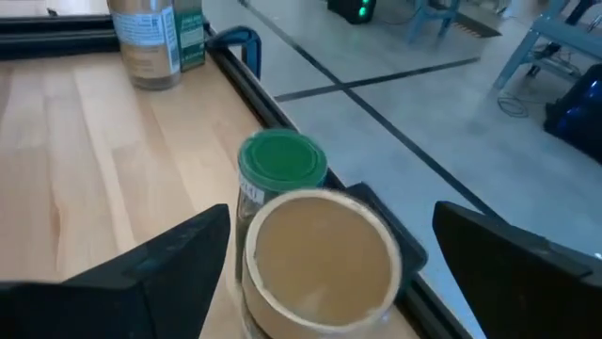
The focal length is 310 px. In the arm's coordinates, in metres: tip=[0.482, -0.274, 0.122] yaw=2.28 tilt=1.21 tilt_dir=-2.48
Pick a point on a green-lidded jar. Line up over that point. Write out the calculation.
Green-lidded jar: at (283, 166)
Going straight down, the gripper lands at: (318, 256)
Gap right in the image ≈ -0.017 m
Gap up in the image ≈ 0.043 m
Image right, in the arm's axes = (cos(yaw), sin(yaw)) = (cos(2.28), sin(2.28)) = (-0.651, 0.759)
Image up, in the arm's axes = (-sin(yaw), cos(yaw)) = (-0.759, -0.651)
Move = gap right · image right + gap up · image up = -0.017 · (-0.651, 0.759) + 0.043 · (-0.759, -0.651) = (-0.022, -0.041) m
Goal = tip + move = (0.482, -0.274) + (-0.022, -0.041) = (0.460, -0.315) m
Distance to move = √((-0.022)² + (-0.041)²) = 0.047 m
Lined up to begin with (within 0.02 m)? 0.047 ≥ 0.02, so no
